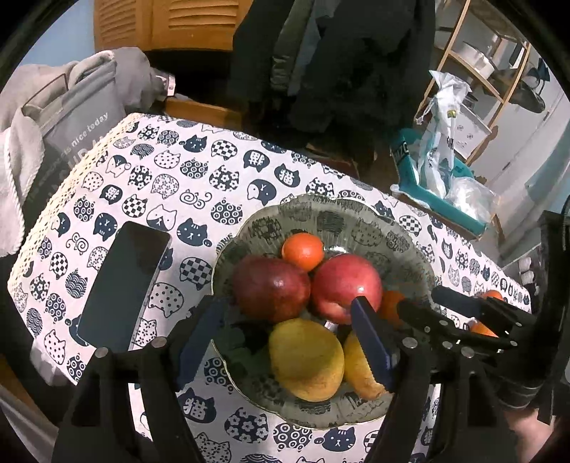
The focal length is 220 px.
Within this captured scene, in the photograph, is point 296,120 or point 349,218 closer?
point 349,218

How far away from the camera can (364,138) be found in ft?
1.824

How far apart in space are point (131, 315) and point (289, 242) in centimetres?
18.9

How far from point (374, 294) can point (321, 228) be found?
12.8 cm

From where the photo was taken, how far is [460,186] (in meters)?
0.441

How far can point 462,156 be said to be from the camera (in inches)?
21.94

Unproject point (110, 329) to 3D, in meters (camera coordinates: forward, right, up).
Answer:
(0.161, -0.180, -0.093)

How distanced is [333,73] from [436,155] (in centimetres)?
32.8

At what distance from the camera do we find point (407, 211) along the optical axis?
1.019 ft

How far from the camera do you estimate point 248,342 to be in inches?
8.06

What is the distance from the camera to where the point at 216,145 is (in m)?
0.295

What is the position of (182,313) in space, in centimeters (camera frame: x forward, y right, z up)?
(20.6, -10.8, -7.8)

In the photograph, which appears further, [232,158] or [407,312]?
[232,158]

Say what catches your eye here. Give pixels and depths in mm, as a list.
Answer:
- phone [125,285]: 191 mm
- small tangerine [303,250]: 223 mm
- tablecloth [171,177]: 271 mm
- bowl [410,245]: 245 mm

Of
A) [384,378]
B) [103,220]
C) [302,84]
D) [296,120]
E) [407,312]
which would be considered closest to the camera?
[384,378]

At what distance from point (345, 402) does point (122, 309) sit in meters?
0.259

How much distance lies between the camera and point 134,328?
0.172 meters

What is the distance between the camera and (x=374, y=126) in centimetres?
49.1
